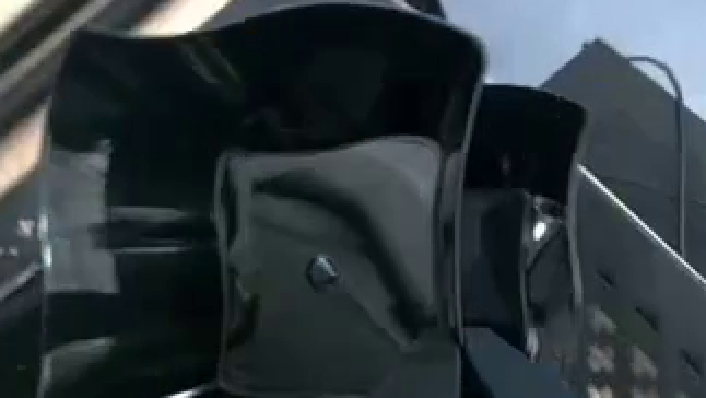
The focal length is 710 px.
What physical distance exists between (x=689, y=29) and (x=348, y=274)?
1284 mm

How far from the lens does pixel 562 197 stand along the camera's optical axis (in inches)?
7.07

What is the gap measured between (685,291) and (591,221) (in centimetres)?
3.3

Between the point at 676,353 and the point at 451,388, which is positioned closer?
the point at 451,388

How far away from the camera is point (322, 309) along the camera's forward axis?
14.4 centimetres

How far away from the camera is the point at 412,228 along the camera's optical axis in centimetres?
14.2

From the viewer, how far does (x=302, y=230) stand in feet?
0.496

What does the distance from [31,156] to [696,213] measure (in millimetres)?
568

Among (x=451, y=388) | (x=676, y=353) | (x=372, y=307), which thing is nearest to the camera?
(x=451, y=388)

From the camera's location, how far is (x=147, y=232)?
0.169 meters

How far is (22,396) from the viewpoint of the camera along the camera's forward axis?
0.788ft

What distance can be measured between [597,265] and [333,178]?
0.091 m

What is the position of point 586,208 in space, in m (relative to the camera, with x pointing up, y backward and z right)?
(-0.003, -0.206, 0.069)

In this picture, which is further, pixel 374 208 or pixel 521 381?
pixel 374 208

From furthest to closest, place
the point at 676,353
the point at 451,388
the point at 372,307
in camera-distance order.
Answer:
the point at 676,353, the point at 372,307, the point at 451,388

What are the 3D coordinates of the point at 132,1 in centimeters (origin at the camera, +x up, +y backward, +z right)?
(14.1, -52.6, -15.8)

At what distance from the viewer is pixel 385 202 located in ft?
0.476

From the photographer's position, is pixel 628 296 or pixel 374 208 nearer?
pixel 374 208

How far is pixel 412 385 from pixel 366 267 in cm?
6.3

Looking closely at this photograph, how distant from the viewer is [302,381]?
14.2cm

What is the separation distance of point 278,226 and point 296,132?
0.022m

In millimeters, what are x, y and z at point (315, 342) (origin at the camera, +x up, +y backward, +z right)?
(-29, -143, -7)

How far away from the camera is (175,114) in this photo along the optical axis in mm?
166
